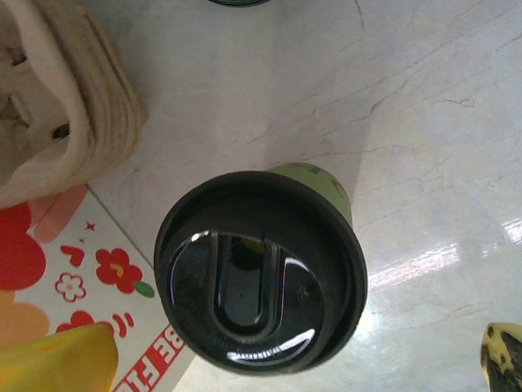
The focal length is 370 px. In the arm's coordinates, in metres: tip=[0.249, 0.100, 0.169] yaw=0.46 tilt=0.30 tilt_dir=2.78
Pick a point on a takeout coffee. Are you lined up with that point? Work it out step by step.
Takeout coffee: pixel (261, 271)
Going straight down, the gripper lands at: (318, 281)
Error right in the picture ~ -0.020 m
Error up in the picture ~ 0.002 m
Picture right, in the arm's axes = (cos(yaw), sin(yaw)) = (cos(0.46), sin(0.46)) = (0.896, 0.444)
Picture up, in the arm's axes = (-sin(yaw), cos(yaw)) = (-0.444, 0.896)
Move = error right * picture right + error up * picture up = -0.020 * (0.896, 0.444) + 0.002 * (-0.444, 0.896) = (-0.019, -0.007) m
Goal = tip + move = (0.249, 0.100) + (-0.019, -0.007) = (0.230, 0.093) m
Length of the move = sqrt((-0.019)**2 + (-0.007)**2) = 0.02025 m
Lined up (within 0.02 m)? 0.02025 >= 0.02, so no
